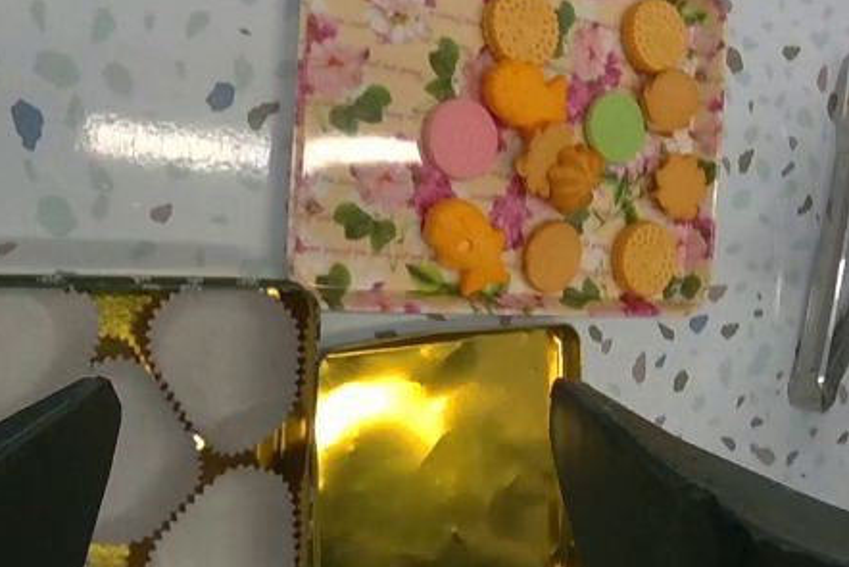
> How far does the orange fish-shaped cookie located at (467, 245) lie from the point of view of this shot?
16.1 inches
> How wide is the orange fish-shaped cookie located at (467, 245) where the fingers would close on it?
1.3 inches
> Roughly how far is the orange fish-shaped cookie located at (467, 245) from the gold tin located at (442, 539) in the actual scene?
6.7 inches
